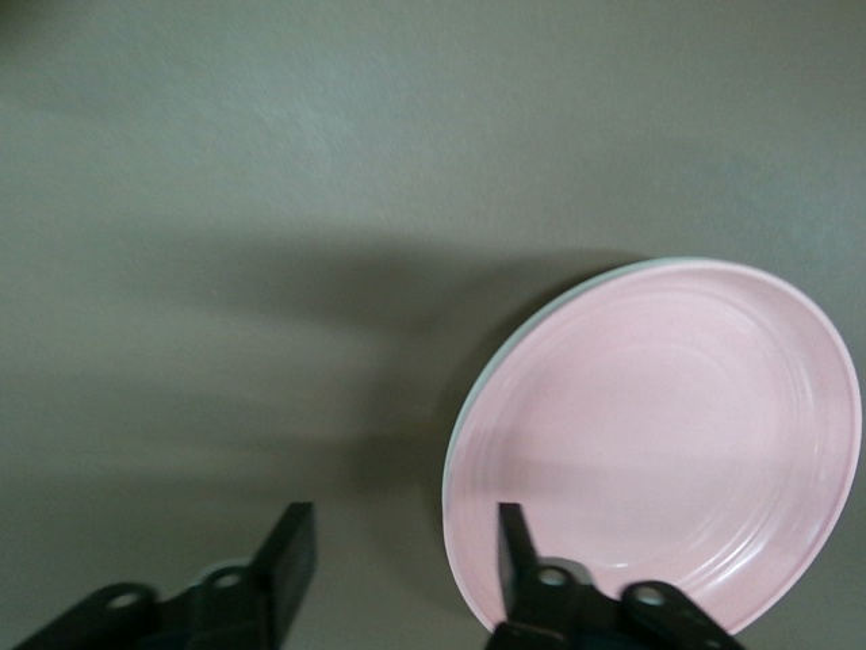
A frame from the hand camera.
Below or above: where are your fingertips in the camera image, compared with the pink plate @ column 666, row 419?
below
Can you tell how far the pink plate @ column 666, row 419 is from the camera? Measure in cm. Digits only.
24.7
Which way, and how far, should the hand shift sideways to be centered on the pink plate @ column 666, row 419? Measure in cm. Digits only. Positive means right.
11.9
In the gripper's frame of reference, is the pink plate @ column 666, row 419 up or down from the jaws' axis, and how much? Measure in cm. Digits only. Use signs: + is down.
-1.3
